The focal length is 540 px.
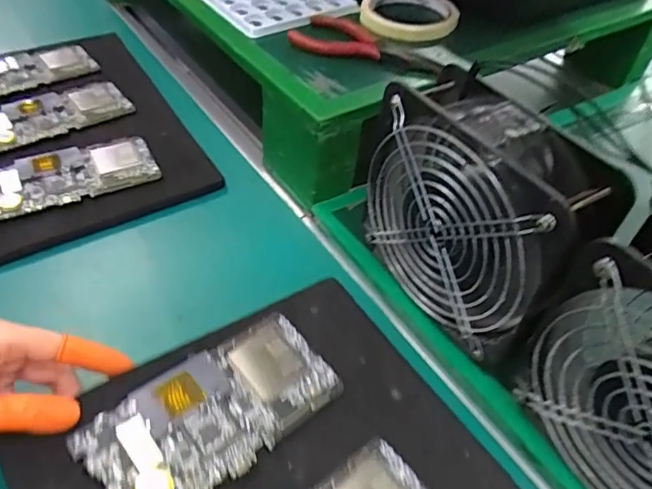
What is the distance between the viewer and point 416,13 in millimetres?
548

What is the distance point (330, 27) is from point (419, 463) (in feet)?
1.266

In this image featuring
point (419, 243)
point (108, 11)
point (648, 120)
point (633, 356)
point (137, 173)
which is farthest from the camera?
point (108, 11)

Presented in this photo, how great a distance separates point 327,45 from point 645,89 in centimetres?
39.8

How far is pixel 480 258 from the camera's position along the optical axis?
12.85 inches

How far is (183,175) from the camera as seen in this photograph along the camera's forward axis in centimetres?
52.3

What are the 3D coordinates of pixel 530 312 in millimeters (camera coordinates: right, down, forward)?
(114, 38, 313)

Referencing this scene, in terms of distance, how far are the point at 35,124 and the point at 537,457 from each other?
535mm

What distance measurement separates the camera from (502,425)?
14.15 inches

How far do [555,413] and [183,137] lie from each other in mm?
441

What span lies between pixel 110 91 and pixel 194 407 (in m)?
0.412

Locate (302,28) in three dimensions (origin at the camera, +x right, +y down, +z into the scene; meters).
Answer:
(-0.022, -0.200, 0.502)

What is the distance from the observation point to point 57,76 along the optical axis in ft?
2.011

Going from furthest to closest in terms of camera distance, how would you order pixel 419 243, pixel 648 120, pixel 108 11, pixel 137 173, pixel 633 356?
pixel 108 11, pixel 648 120, pixel 137 173, pixel 419 243, pixel 633 356

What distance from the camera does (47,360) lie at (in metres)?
0.319

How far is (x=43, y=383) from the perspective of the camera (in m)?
0.329

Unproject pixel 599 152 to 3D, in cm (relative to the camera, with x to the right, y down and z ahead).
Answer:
(14.4, -4.9, 29.7)

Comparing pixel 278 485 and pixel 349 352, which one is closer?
pixel 278 485

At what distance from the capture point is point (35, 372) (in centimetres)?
32.3

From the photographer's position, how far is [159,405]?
32.3 centimetres

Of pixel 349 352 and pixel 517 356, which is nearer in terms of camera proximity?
pixel 517 356

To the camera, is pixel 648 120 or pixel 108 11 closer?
pixel 648 120

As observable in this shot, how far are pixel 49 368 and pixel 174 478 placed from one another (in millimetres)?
105
